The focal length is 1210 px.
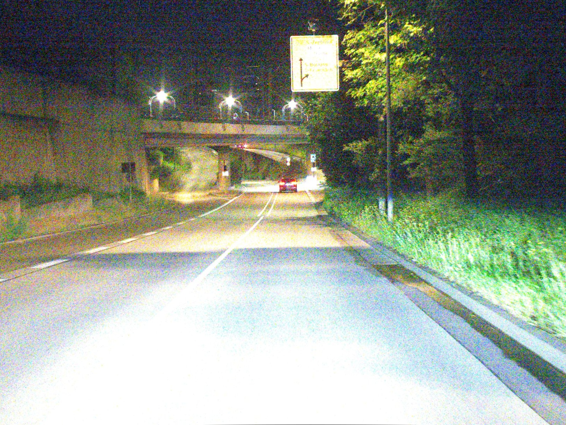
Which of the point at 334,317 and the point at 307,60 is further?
the point at 307,60

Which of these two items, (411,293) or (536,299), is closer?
(536,299)

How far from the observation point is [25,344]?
12.0 metres

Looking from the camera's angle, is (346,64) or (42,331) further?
(346,64)

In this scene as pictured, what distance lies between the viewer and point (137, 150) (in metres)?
78.6

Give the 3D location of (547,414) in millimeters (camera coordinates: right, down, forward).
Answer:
(1843, 1398, 8437)

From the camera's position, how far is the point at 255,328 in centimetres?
1350

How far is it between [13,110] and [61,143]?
7.82 meters

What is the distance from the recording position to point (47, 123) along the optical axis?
185 feet

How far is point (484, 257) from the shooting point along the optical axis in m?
18.7

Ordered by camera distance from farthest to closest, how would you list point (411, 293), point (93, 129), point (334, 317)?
point (93, 129) > point (411, 293) > point (334, 317)

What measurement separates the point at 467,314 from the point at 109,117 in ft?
191

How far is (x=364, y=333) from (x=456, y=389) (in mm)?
3670

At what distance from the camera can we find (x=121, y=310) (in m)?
15.5

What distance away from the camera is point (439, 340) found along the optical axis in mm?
12495

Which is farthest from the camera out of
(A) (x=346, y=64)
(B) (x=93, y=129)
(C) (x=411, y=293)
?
(B) (x=93, y=129)

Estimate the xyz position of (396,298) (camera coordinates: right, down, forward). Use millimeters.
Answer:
(1618, 1214, 17348)

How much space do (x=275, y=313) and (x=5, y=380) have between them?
5.68 meters

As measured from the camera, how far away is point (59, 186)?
167ft

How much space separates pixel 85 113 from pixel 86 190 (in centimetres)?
861

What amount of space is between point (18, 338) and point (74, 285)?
275 inches

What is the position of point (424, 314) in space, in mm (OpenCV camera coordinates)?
(1763, 1258, 15075)

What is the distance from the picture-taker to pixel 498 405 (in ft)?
28.8
